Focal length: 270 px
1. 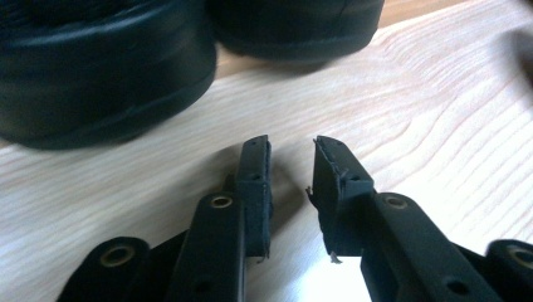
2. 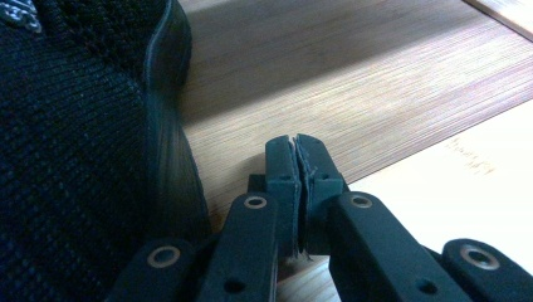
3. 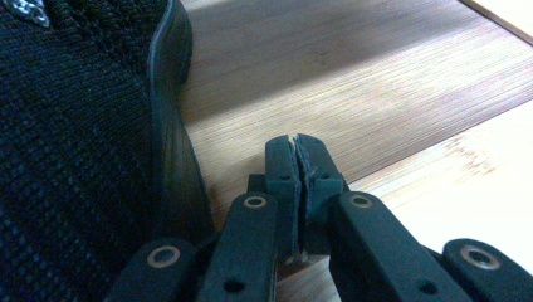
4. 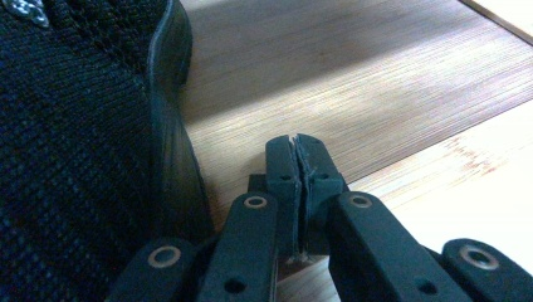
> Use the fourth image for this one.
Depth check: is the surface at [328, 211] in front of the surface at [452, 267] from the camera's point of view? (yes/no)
No
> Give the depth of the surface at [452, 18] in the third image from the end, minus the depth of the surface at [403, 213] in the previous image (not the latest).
2.4 inches
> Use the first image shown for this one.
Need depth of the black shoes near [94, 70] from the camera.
About 2.6 inches
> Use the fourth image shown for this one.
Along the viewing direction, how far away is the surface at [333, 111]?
About 5.2 inches
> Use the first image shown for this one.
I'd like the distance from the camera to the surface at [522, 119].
About 6.3 inches
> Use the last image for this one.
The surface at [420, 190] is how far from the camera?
About 4.3 inches
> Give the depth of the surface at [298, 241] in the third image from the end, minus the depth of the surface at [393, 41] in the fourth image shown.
-2.9 inches
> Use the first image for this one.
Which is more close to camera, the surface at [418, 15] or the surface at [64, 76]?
The surface at [64, 76]
